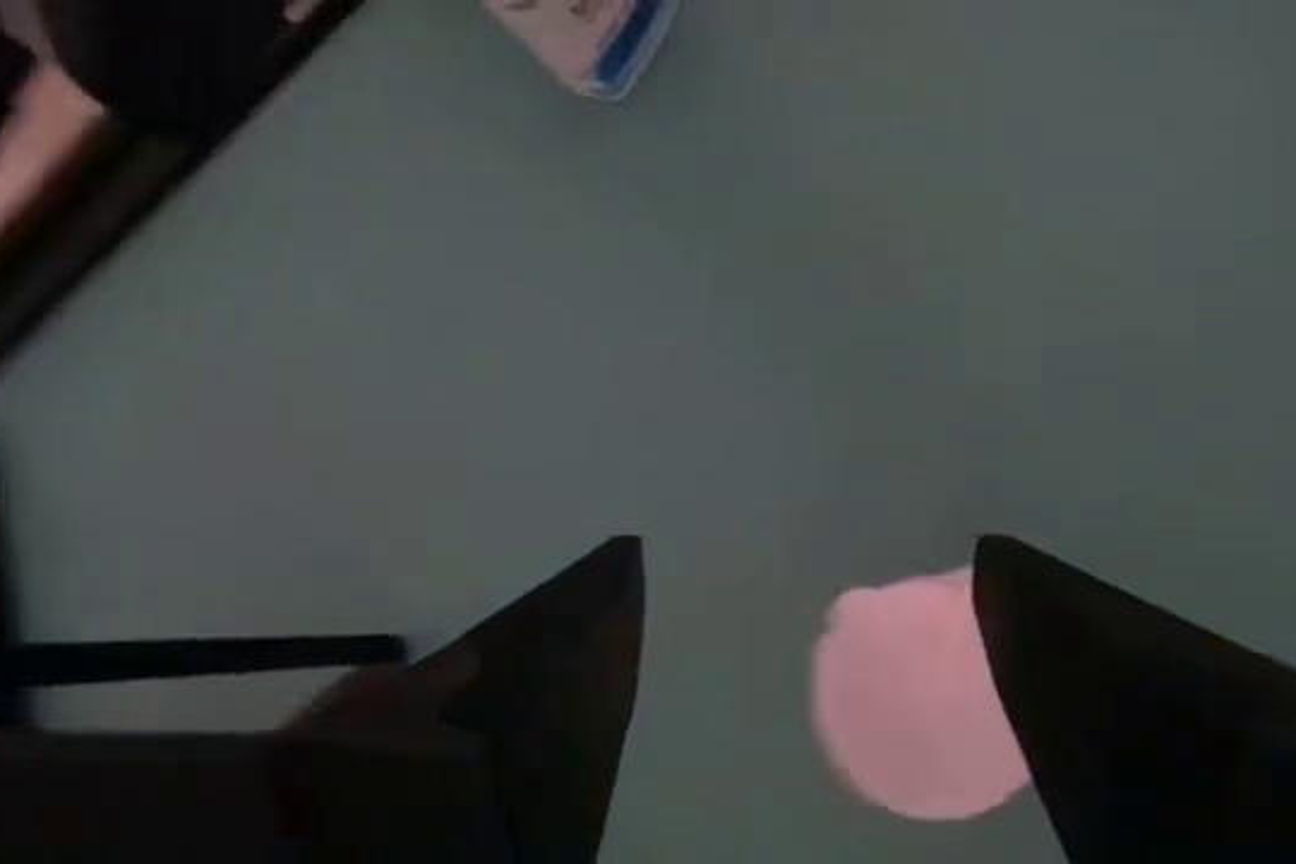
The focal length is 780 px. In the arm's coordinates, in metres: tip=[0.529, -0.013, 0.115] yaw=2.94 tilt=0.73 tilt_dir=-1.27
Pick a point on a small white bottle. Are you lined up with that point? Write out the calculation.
Small white bottle: pixel (603, 61)
Where the gripper would land if lowered vertically: (951, 616)
Offset right in the image ≈ -0.098 m
Offset up in the image ≈ 0.190 m
Image right, in the arm's axes = (cos(yaw), sin(yaw)) = (cos(2.94), sin(2.94)) = (-0.980, 0.200)
Image up, in the arm's axes = (-sin(yaw), cos(yaw)) = (-0.200, -0.980)
Move = offset right × image right + offset up × image up = -0.098 × (-0.980, 0.200) + 0.190 × (-0.200, -0.980) = (0.058, -0.206) m
Goal = tip + move = (0.529, -0.013) + (0.058, -0.206) = (0.587, -0.219) m
Length of the move = √(0.058² + (-0.206)²) = 0.214 m
Lined up (within 0.02 m)? 0.214 ≥ 0.02, so no
